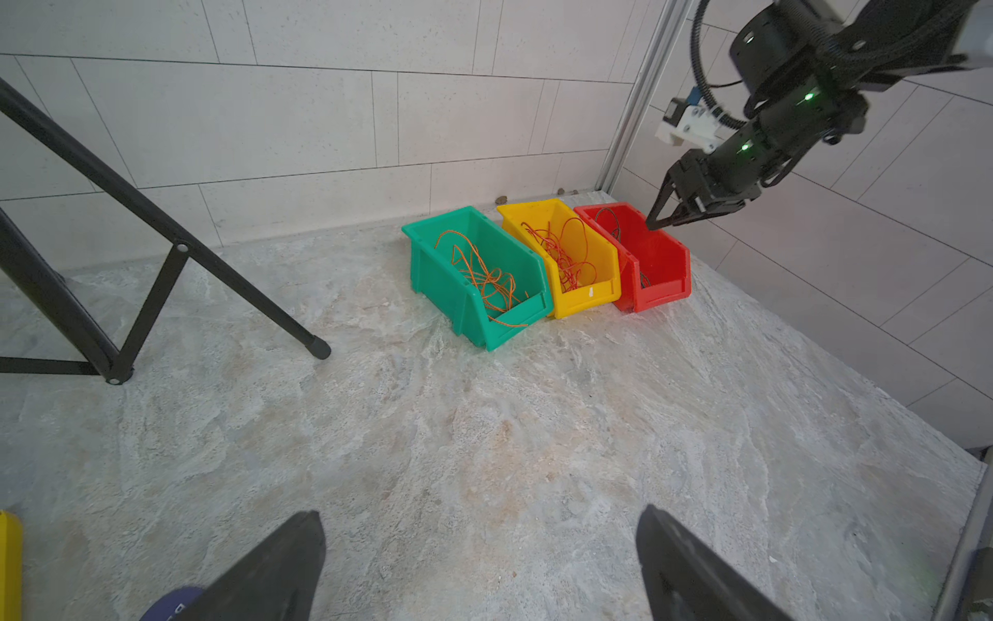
The gap between the jaw tips and the tripod at (84, 333) is about 368 mm.
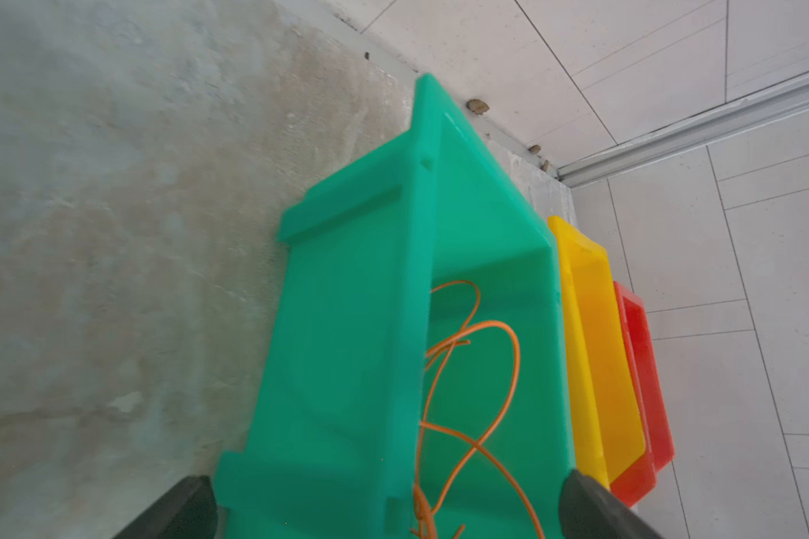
The gap between the jaw tips and the green bin at (422, 217) is about 68 mm.
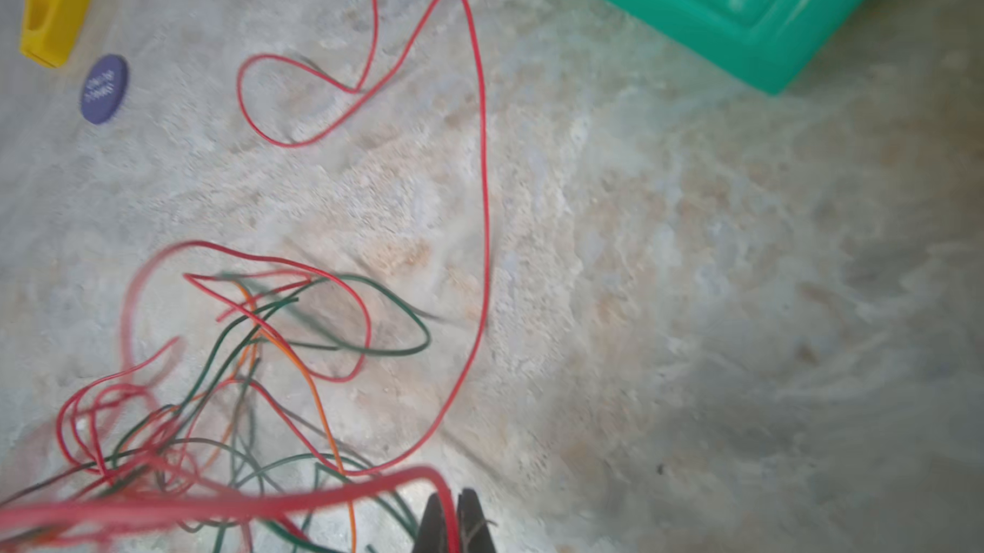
The gap between the jaw tips and the purple disc at (110, 73) is about 368 mm.
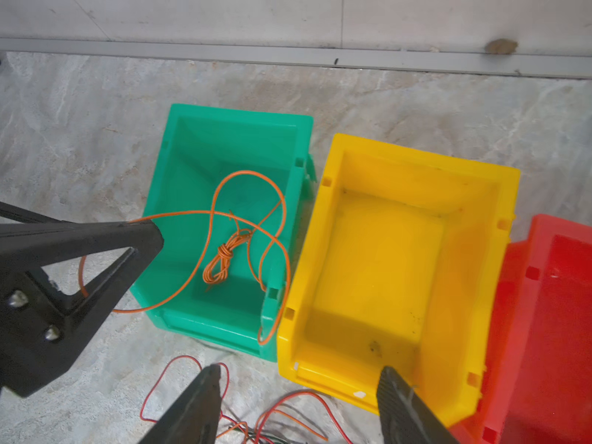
The gap between the jaw tips and the green bin at (217, 142) is about 209 mm.
